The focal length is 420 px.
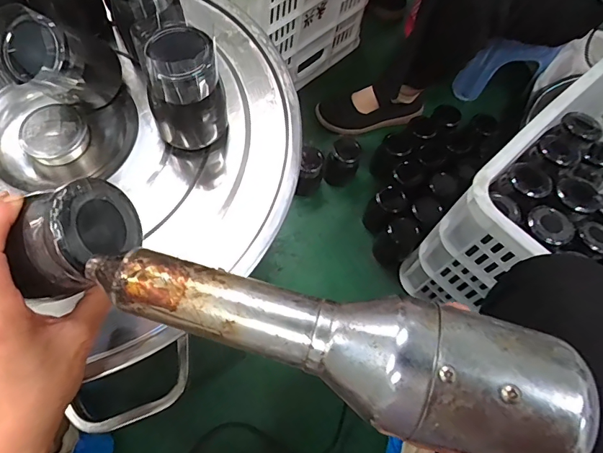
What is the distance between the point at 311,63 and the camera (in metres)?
1.022

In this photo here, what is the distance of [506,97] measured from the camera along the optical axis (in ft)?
3.451

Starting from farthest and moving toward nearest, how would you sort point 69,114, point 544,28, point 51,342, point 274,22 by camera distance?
point 544,28 → point 274,22 → point 69,114 → point 51,342

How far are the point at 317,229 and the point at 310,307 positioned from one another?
0.676 meters

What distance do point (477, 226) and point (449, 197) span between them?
0.891 ft

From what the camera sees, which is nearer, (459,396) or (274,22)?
(459,396)

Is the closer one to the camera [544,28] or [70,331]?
[70,331]

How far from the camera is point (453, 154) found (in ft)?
2.915

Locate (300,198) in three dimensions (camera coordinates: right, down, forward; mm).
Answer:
(-4, -59, 898)

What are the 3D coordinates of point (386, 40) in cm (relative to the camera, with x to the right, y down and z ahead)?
(23.2, -51.8, 118.7)

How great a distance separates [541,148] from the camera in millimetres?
666

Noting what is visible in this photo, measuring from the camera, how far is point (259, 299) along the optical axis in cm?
18.3

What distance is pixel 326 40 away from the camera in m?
1.011

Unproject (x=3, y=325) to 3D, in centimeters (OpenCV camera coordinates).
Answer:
(-15.1, 5.0, 20.2)

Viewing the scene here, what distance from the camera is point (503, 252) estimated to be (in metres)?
0.582

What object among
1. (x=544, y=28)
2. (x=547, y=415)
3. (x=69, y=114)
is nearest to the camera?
(x=547, y=415)

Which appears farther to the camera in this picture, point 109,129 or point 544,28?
point 544,28

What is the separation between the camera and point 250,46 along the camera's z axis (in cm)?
44.7

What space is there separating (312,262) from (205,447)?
36.5 centimetres

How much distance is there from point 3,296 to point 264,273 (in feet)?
1.957

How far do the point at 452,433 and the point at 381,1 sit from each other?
3.993 ft

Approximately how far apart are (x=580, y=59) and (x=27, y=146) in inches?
43.26

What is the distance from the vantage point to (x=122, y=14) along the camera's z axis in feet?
1.229
